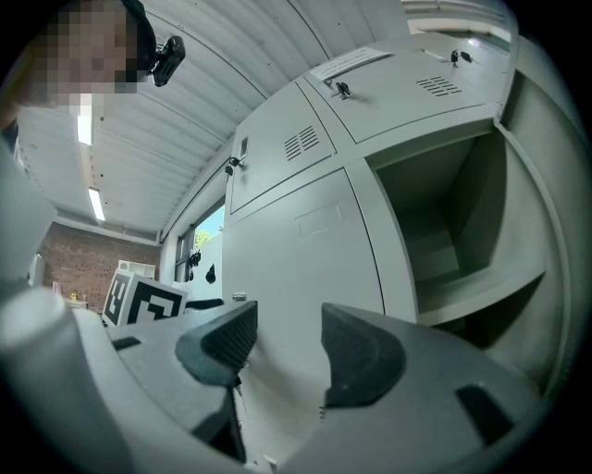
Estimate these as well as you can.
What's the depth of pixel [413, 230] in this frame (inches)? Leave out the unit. 15.1
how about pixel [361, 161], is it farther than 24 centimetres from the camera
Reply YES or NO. NO
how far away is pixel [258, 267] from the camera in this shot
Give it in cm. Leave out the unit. 22.9
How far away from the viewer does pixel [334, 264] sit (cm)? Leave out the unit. 15.7
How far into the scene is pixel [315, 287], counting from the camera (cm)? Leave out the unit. 16.3
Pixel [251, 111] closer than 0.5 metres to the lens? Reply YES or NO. NO
